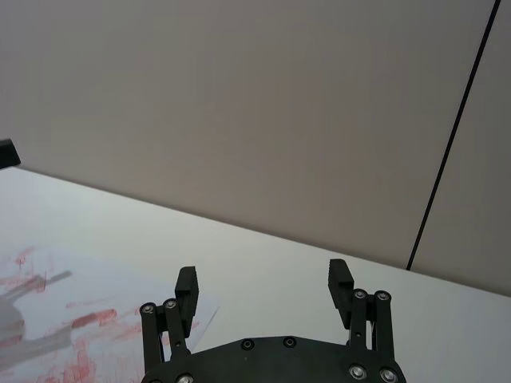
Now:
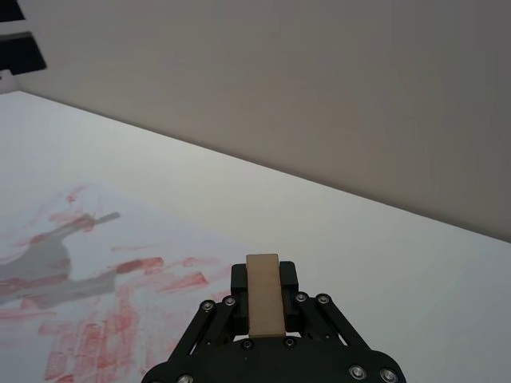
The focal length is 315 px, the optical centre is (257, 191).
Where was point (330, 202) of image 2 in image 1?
[261, 246]
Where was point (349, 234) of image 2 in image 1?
[276, 273]
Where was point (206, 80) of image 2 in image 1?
[149, 145]
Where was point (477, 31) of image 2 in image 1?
[353, 116]
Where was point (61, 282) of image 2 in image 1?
[16, 344]
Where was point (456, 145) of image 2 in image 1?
[352, 196]
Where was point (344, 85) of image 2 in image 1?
[265, 151]
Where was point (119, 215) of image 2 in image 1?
[70, 273]
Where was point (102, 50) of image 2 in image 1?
[48, 116]
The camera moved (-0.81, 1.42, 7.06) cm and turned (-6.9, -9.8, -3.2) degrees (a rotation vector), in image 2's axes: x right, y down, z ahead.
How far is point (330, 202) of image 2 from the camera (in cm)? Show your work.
Same point in image 1: (261, 246)
Lens distortion: small
Corrected for the turn = (261, 246) rotated by (6.9, 9.8, 3.2) degrees = (313, 210)
Disparity in x = 313 − 330 = -17 px
Pixels from centre = 313 − 257 = 56 px
Depth = (focal length × move right − pixels from centre × move ahead) / disparity = (315 × (-0.81) − 56 × 7.06) / (-17) = (-255.15 − 395.36) / (-17) = -650.51 / (-17) = 38.3 cm
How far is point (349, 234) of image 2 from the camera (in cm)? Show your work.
Same point in image 1: (276, 273)
Lens distortion: small
Corrected for the turn = (276, 273) rotated by (6.9, 9.8, 3.2) degrees = (326, 237)
Disparity in x = 326 − 349 = -23 px
Pixels from centre = 326 − 257 = 69 px
Depth = (focal length × move right − pixels from centre × move ahead) / disparity = (315 × (-0.81) − 69 × 7.06) / (-23) = (-255.15 − 487.14) / (-23) = -742.29 / (-23) = 32.3 cm
